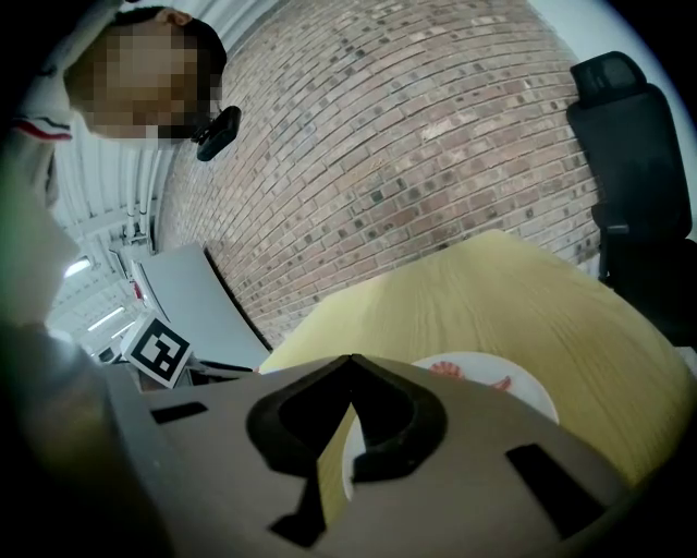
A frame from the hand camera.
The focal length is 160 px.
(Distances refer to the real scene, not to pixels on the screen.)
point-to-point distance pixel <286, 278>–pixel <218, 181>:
0.818 m
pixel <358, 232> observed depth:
0.689 m
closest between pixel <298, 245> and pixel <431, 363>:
Pixel <431, 363>
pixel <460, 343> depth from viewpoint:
0.152 m
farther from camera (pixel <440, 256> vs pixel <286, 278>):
Pixel <286, 278>
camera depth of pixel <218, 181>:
0.827 m
